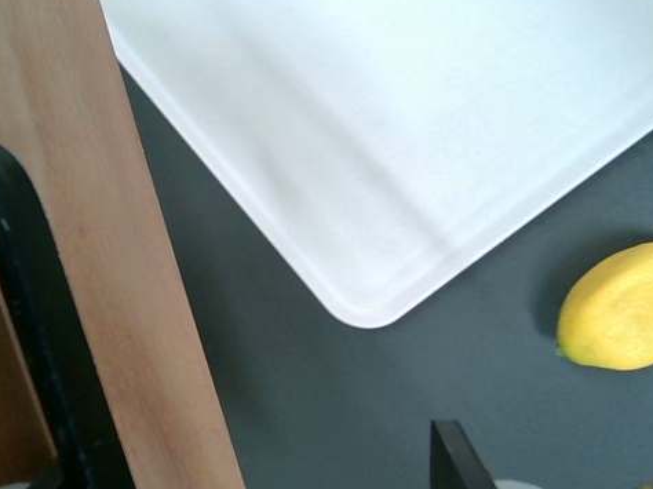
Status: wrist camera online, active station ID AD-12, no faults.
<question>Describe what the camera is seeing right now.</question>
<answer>A white rounded-corner board or tray and a yellow lemon-like fruit lie on a dark grey surface, with a light wooden piece and a black part along the left side.</answer>
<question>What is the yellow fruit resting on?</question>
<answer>The dark grey surface</answer>
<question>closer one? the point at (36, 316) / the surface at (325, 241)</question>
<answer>The point at (36, 316).</answer>
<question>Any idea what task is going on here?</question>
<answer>Unclear, maybe picking up or placing items</answer>
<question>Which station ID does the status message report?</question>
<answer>The active station ID is AD-12.</answer>
